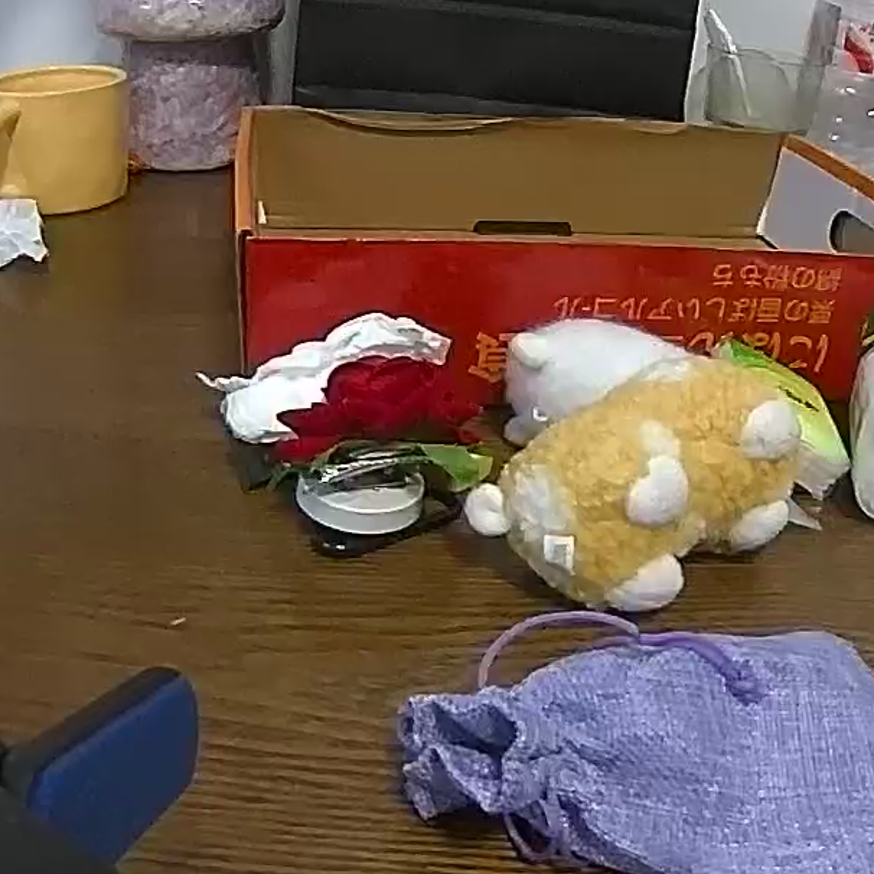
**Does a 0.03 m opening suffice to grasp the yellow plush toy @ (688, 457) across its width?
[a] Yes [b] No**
b

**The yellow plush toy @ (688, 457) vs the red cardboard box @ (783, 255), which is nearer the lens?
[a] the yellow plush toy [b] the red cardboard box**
a

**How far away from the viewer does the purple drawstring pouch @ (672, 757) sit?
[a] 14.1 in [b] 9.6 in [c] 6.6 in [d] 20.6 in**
b

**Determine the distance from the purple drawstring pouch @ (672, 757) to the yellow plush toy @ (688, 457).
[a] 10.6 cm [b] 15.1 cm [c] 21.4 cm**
a

